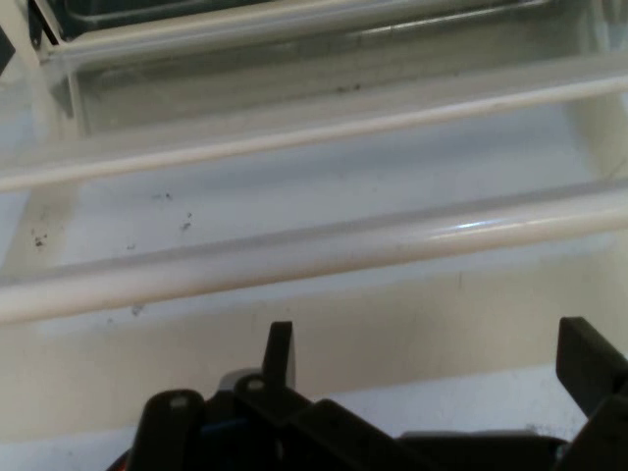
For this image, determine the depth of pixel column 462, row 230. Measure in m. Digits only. 0.21
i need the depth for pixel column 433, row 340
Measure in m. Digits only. 0.32
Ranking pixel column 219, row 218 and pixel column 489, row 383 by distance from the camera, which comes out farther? pixel column 219, row 218
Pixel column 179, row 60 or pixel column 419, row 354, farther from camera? pixel column 179, row 60
